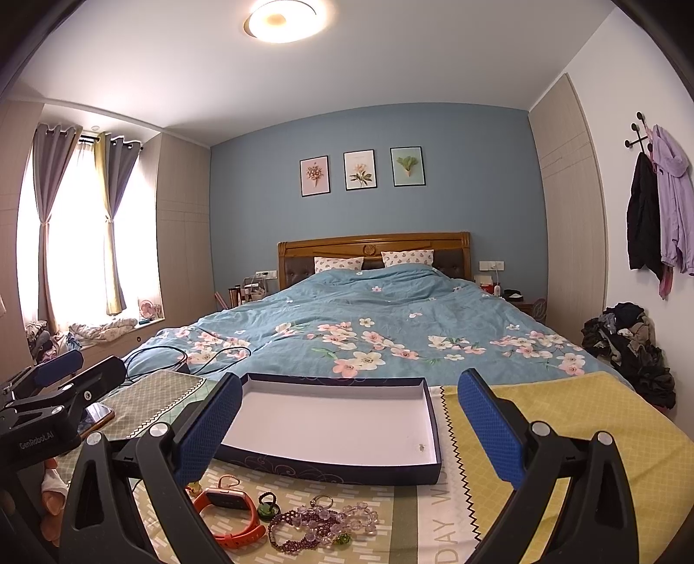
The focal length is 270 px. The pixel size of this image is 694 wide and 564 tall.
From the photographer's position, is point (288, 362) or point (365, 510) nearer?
point (365, 510)

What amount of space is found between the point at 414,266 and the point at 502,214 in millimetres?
1087

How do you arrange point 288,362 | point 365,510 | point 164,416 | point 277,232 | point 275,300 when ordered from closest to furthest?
1. point 365,510
2. point 164,416
3. point 288,362
4. point 275,300
5. point 277,232

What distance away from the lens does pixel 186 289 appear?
96.65 inches

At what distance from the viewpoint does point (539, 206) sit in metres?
2.02

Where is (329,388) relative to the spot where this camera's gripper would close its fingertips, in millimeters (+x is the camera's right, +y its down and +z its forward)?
(-31, 105, 283)

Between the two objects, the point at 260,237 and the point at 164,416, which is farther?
the point at 260,237

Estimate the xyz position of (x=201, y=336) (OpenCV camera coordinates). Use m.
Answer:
(-0.667, 0.163, 1.067)

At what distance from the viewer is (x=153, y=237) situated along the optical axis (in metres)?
2.00

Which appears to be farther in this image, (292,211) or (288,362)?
(292,211)

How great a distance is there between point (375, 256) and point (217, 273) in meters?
1.87

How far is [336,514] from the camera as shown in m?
0.18

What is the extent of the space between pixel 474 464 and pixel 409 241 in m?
2.21

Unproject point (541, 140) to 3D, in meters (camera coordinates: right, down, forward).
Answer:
(1.894, -1.567, 1.740)

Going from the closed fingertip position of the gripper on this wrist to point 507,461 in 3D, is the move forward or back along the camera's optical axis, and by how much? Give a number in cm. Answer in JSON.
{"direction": "back", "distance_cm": 6.7}

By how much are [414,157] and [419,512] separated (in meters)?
2.62

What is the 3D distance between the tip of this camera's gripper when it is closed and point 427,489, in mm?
187

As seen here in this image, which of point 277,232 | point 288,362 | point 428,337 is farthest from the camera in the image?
point 277,232

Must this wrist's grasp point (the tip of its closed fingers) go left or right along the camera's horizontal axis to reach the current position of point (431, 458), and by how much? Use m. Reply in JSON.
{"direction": "right", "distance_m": 0.092}

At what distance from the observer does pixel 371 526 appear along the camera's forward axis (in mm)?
170

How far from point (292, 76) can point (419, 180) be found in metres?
1.49

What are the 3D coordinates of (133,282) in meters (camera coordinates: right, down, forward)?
(-2.131, -0.181, 2.006)

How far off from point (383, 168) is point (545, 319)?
7.251 ft

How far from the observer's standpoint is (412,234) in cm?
228.6

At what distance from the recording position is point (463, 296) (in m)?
1.53

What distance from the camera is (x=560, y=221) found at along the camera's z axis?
176.3 centimetres

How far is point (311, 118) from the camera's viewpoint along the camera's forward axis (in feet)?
7.64
